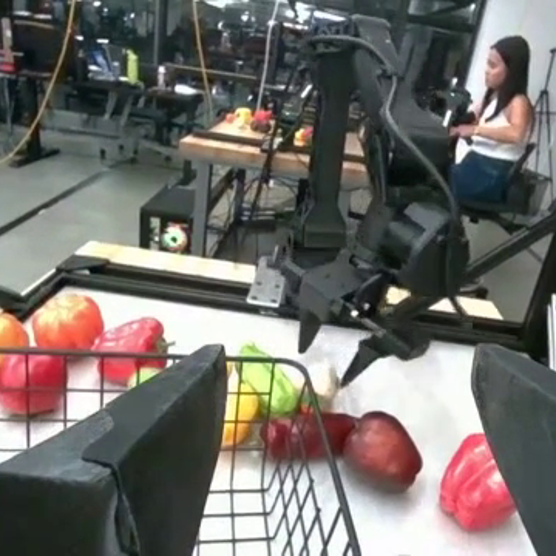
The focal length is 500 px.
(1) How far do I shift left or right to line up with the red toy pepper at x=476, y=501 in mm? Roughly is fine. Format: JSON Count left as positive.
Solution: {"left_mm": -139}
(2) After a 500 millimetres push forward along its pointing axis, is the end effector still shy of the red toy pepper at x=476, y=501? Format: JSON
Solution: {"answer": false}
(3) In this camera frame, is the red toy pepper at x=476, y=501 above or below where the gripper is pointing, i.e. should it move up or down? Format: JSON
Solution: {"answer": "down"}
